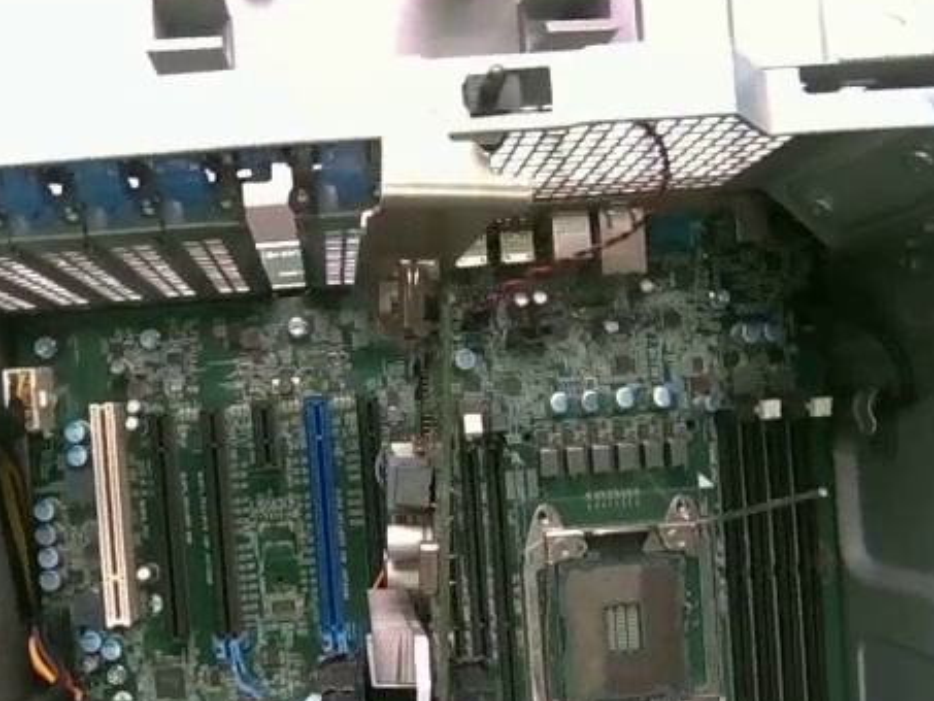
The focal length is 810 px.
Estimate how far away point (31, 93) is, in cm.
17.1
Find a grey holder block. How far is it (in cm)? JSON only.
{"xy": [192, 19], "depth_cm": 31.5}
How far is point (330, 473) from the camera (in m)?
0.321
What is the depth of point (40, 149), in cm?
17.3
